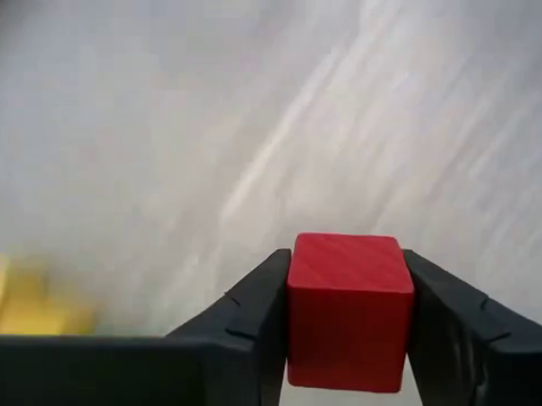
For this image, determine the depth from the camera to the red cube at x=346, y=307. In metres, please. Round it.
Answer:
0.08 m
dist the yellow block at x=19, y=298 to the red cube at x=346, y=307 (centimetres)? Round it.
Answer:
20 cm
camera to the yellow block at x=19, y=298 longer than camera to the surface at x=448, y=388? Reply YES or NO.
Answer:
YES
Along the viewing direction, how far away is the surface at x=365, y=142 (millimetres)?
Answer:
209 mm
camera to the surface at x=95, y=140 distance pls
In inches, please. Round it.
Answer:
9 in
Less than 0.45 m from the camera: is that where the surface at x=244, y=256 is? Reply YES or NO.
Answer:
YES
